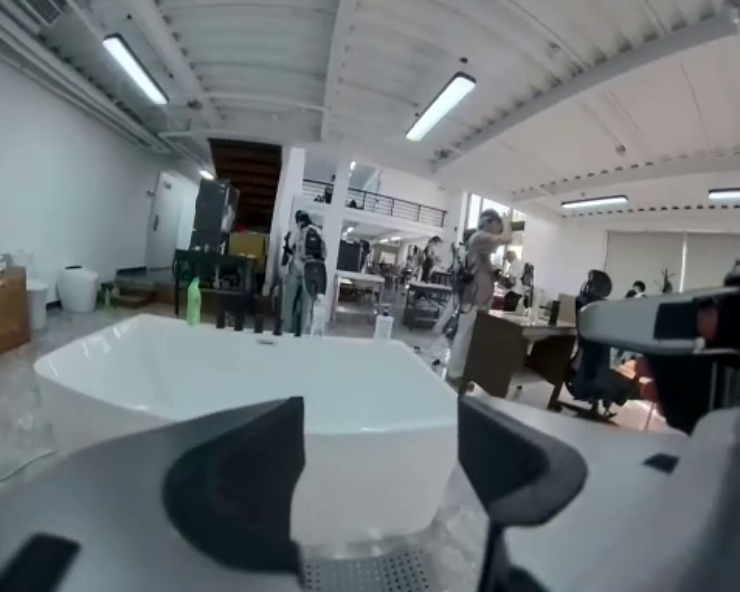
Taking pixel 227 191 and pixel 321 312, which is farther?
pixel 227 191

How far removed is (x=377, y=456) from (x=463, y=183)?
174.00 inches

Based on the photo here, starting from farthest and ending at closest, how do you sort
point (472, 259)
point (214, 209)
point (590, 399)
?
1. point (214, 209)
2. point (472, 259)
3. point (590, 399)

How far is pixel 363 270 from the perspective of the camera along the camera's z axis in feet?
12.693

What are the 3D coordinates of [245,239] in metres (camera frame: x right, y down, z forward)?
(-1.790, -0.792, 3.128)

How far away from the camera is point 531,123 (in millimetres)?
1768

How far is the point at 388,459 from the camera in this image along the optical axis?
575 millimetres

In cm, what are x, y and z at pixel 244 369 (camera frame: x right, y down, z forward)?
(-44.8, 26.3, 77.5)

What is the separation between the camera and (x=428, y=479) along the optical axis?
62.0 cm

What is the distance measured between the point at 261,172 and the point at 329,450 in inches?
163.73

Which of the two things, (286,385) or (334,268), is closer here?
(286,385)

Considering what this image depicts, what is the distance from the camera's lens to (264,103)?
225.4cm

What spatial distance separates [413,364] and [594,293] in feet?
4.355

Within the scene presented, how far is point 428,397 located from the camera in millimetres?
751

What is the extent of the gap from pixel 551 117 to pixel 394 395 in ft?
10.073

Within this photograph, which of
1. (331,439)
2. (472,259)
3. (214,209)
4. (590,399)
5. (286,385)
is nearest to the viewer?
(331,439)

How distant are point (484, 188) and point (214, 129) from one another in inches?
180.81

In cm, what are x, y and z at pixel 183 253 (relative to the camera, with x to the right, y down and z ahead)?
(-229.9, -49.3, 247.9)

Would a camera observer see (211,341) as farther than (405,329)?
No

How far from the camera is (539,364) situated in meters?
1.741

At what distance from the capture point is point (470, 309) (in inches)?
70.53

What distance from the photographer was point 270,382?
0.735 metres

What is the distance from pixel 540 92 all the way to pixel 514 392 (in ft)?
9.691
